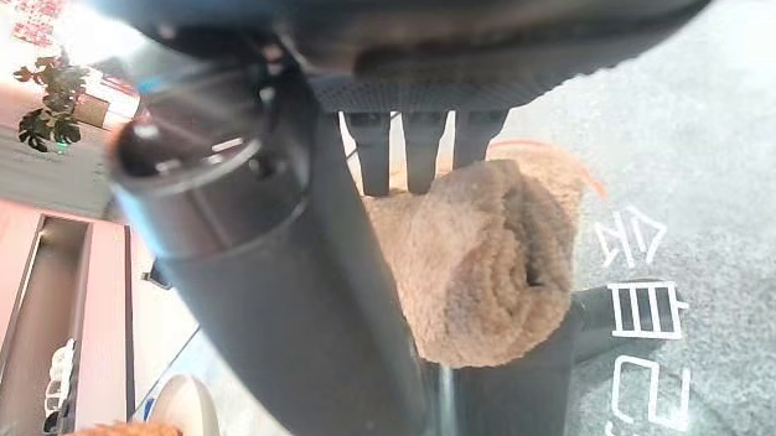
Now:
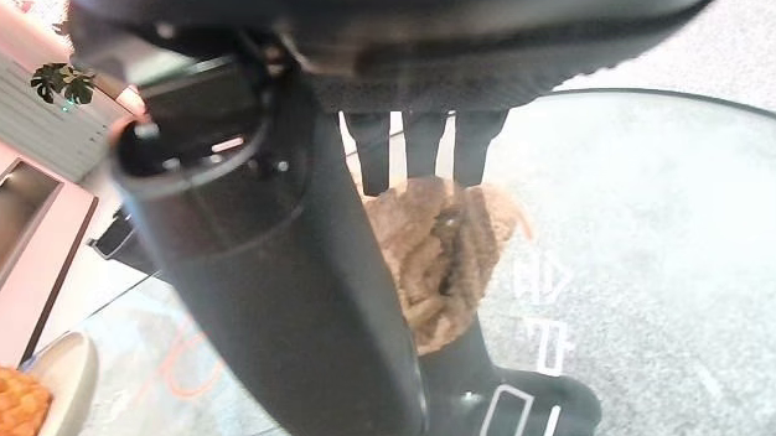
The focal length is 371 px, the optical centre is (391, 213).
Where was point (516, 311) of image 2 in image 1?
[614, 280]
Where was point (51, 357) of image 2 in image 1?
[165, 397]
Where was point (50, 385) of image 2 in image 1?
[173, 422]
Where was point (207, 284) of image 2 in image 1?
on the gripper
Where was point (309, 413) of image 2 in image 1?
on the gripper
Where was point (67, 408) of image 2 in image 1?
out of view
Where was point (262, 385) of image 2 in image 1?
on the gripper
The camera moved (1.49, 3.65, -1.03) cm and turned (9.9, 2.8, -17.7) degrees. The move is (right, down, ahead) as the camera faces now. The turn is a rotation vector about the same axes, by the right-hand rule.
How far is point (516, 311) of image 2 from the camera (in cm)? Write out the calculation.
Match in image 1: (614, 280)
Lens distortion: small
Without the rotation = (614, 280) rotated by (-9.9, -2.8, 17.7) degrees = (562, 411)
Disparity in y = 411 - 311 = 100 px
Pixels from centre = 411 - 213 = 198 px
Depth = (focal length * move down - pixels from centre * move ahead) / disparity = (371 * 3.65 - 198 * (-1.03)) / 100 = (1354.15 - (-203.94)) / 100 = 1558.09 / 100 = 15.6 cm
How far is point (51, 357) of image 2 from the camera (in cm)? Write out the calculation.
Match in image 1: (165, 397)
Lens distortion: small
Without the rotation = (165, 397) rotated by (-9.9, -2.8, 17.7) degrees = (54, 398)
Disparity in y = 398 - 357 = 41 px
Pixels from centre = 398 - 213 = 185 px
Depth = (focal length * move down - pixels from centre * move ahead) / disparity = (371 * 3.65 - 185 * (-1.03)) / 41 = (1354.15 - (-190.55)) / 41 = 1544.7 / 41 = 37.7 cm
